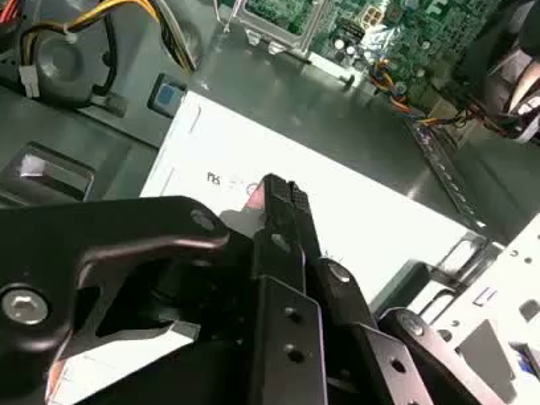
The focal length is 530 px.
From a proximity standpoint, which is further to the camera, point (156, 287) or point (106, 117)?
point (106, 117)

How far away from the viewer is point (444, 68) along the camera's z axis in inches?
13.04

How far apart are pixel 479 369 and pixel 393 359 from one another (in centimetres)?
27.4

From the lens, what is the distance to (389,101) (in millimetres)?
339

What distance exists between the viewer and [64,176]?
216 millimetres

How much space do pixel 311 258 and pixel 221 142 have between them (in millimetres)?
86

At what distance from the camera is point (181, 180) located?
8.36 inches

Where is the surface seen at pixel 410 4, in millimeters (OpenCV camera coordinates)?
(79, -111, 308)

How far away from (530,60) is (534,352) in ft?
0.97

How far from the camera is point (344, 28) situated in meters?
0.32

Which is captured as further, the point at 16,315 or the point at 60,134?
the point at 60,134

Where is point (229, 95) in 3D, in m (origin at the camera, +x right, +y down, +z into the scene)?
(-0.016, -0.042, 0.212)

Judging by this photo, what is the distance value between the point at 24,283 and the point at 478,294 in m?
0.20

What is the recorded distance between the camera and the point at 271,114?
21.9 cm

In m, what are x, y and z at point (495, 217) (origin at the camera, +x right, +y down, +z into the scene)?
(0.103, 0.007, 0.244)

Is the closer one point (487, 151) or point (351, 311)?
point (351, 311)

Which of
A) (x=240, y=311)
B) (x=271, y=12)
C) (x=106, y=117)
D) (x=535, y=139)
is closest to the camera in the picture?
(x=240, y=311)

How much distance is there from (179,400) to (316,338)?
0.090ft

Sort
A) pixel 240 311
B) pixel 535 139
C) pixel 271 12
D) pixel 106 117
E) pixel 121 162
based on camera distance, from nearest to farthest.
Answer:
1. pixel 240 311
2. pixel 535 139
3. pixel 271 12
4. pixel 121 162
5. pixel 106 117

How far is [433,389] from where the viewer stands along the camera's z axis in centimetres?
10.6

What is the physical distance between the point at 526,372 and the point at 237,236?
395 millimetres

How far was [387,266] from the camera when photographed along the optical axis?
23.2cm

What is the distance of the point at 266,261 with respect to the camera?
114 mm
